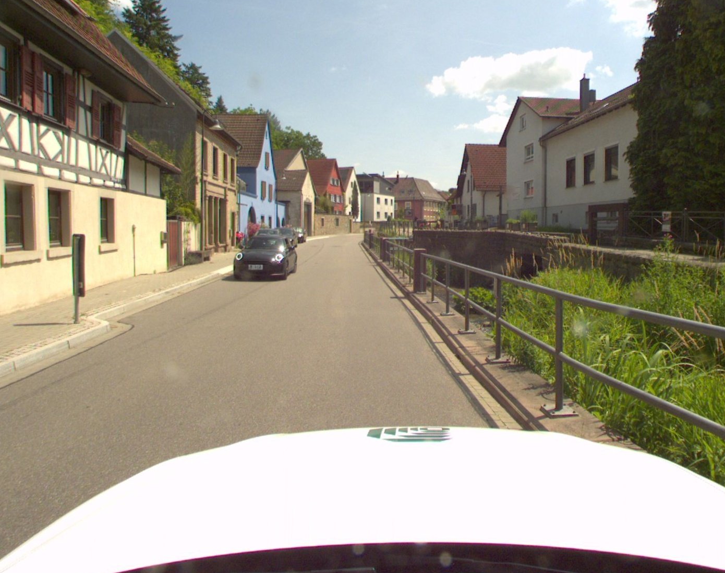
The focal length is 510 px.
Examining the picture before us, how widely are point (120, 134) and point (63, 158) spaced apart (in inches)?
142

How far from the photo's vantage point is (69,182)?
1188cm

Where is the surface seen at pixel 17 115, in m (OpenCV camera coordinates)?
(-6.33, -3.16, 9.59)

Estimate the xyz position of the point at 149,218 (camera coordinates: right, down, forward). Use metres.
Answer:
(-7.02, -2.27, 17.29)

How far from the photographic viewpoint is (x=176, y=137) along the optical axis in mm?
24388

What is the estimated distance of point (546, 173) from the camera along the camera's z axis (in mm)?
33707

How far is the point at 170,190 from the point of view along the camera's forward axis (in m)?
22.7

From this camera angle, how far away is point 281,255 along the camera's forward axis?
55.7ft

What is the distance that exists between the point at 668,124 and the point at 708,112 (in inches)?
78.9

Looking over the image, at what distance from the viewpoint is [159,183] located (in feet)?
62.2

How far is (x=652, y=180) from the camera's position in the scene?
65.4ft

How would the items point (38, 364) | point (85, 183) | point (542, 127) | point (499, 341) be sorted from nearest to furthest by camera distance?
point (499, 341) < point (38, 364) < point (85, 183) < point (542, 127)

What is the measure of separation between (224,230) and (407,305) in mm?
22343

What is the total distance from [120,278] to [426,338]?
10.5 metres

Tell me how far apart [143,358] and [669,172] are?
20303 millimetres

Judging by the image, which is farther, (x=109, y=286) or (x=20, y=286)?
(x=109, y=286)

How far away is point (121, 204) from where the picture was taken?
14659 millimetres

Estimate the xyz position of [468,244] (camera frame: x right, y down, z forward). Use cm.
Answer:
(439, -173, 2047)

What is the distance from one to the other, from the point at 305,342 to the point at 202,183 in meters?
19.2

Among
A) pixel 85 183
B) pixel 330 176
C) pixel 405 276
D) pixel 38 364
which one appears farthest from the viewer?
pixel 330 176

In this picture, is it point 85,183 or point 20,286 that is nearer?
point 20,286

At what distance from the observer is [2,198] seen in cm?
883

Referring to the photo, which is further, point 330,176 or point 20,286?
point 330,176
